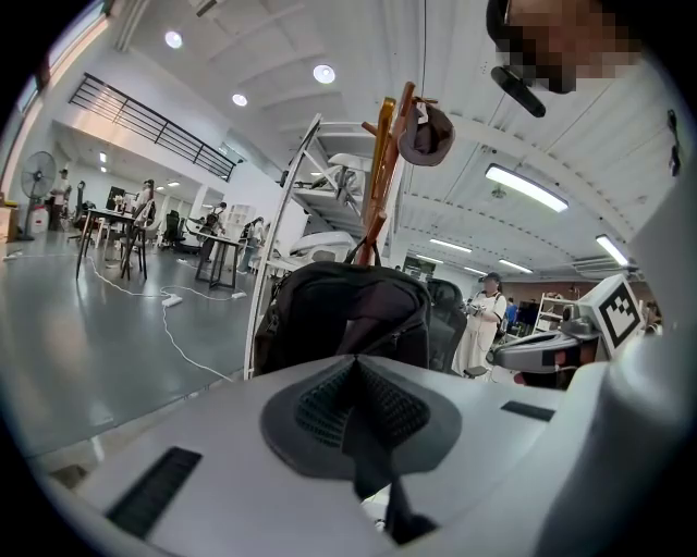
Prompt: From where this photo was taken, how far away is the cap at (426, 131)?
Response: approximately 34.0 cm

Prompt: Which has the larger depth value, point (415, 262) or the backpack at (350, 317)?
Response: point (415, 262)

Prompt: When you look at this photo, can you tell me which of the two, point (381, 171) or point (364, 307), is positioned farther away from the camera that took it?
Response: point (381, 171)

